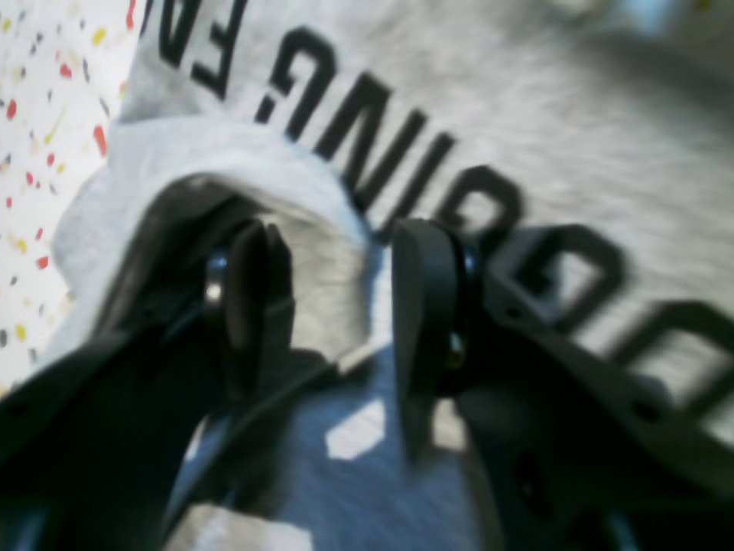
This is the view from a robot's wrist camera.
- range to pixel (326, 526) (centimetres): 13.4
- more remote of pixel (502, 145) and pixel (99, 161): pixel (99, 161)
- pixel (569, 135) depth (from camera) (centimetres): 10.8
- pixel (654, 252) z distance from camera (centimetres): 10.3
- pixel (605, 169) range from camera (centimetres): 10.6
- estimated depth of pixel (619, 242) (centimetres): 10.6
